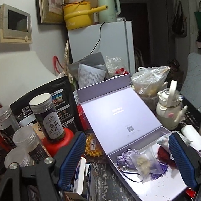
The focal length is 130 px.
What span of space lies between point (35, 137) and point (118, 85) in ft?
1.24

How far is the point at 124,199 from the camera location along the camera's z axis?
0.950 feet

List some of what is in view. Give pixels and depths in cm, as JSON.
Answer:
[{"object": "sachet", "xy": [126, 160], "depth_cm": 36.9}, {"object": "black pouch", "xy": [70, 107], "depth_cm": 43.7}, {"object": "white teapot", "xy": [170, 111], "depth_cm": 42.1}]

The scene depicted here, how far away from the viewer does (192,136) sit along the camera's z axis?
38.2cm

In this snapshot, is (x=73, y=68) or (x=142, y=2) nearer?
(x=73, y=68)

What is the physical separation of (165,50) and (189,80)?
242.6cm

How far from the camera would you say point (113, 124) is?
44.5 centimetres

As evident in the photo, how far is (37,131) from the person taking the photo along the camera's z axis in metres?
0.37

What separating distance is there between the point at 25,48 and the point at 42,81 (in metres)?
0.18

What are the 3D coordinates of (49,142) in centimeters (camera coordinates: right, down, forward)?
(-14.1, 11.1, 32.8)

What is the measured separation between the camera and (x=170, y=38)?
98.29 inches

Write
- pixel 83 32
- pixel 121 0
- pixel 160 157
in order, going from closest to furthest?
pixel 160 157 < pixel 83 32 < pixel 121 0

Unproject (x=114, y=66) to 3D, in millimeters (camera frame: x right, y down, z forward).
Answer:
(79, -206, 782)

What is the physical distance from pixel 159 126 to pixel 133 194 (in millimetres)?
254

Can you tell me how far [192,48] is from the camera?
4.978 feet

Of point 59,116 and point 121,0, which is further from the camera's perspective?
point 121,0

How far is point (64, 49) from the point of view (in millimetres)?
1077

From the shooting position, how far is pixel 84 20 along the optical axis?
880 millimetres
